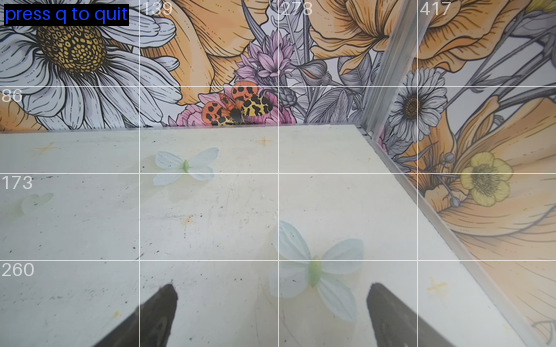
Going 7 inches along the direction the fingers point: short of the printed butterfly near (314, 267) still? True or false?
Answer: false
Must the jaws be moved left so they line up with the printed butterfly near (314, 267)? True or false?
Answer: false
